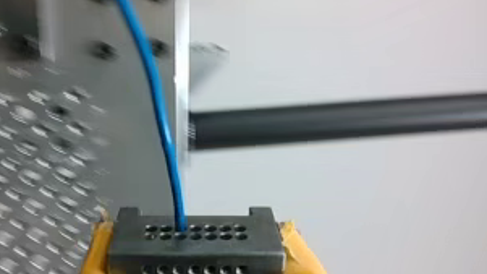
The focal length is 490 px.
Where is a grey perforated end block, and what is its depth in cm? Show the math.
Position in the image: (225, 255)
Endpoints: (110, 248), (282, 248)
Size in pixels = 282 − 110 = 172 px
Real size ≈ 3.9 cm
Depth = focal length × real size ÷ size in pixels = 490 × 3.9 ÷ 172 = 11.1 cm
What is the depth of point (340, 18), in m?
0.33
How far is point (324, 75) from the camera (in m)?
0.34
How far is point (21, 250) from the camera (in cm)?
31.2
